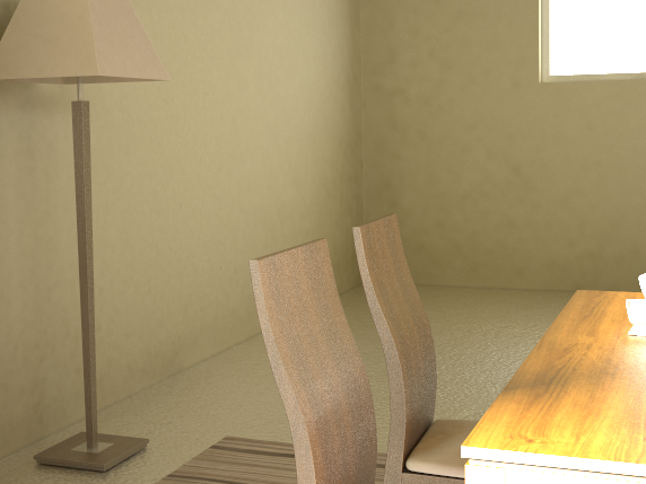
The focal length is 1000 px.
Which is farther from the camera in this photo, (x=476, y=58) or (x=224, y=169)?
(x=476, y=58)

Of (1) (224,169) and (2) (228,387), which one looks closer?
(2) (228,387)

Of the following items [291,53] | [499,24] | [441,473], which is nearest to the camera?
[441,473]

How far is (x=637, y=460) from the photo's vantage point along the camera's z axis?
4.55ft

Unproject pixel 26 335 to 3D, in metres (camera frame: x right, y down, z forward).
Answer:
(-1.17, 0.37, 3.98)

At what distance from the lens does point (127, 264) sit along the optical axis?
15.3 ft

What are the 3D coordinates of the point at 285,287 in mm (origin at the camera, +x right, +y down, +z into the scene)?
(-71, 84, 1888)

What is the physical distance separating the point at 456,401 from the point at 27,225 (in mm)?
2030

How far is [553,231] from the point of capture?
24.2ft

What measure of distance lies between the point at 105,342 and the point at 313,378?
9.20 feet

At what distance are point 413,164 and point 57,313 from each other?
4.05 meters

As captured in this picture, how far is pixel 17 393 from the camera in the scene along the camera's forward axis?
12.9ft

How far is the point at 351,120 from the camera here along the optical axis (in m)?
7.55

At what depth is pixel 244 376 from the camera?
507 cm

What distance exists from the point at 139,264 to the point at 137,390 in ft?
1.96

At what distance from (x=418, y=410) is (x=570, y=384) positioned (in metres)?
0.74

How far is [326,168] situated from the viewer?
7.08m

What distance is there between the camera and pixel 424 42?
297 inches

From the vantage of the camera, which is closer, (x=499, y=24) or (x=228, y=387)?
(x=228, y=387)

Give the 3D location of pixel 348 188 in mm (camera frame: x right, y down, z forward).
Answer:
(191, -400, 7522)

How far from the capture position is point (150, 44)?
3810 mm

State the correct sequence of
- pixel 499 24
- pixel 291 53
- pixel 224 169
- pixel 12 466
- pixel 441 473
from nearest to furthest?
pixel 441 473 → pixel 12 466 → pixel 224 169 → pixel 291 53 → pixel 499 24

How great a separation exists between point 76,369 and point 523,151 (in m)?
4.16
